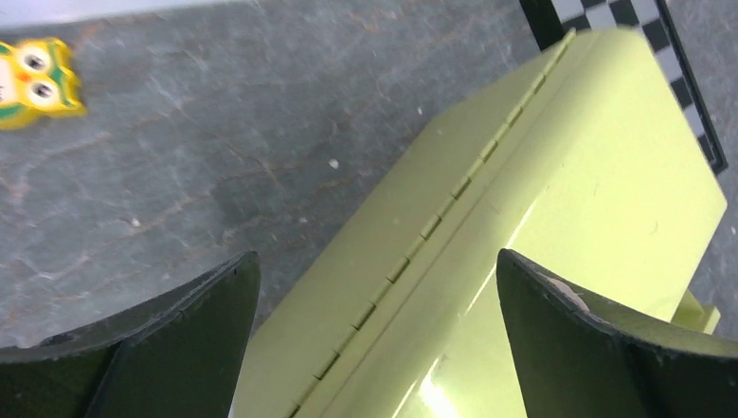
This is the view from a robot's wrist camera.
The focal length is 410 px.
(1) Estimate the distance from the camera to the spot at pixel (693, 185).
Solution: Its depth is about 22.7 centimeters.
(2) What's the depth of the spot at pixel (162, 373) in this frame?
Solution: Depth: 8.2 centimeters.
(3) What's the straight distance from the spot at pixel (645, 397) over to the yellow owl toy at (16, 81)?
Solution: It comes to 36.2 centimeters.
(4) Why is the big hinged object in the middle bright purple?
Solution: It isn't purple; it's pale yellow-green.
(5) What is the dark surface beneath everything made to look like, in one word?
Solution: Stone
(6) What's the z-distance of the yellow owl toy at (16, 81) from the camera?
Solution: It's roughly 27.2 centimeters from the lens.
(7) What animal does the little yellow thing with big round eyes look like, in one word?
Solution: Owl
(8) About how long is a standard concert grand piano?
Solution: A concert grand piano is about 2.7 metres (9 feet) long.
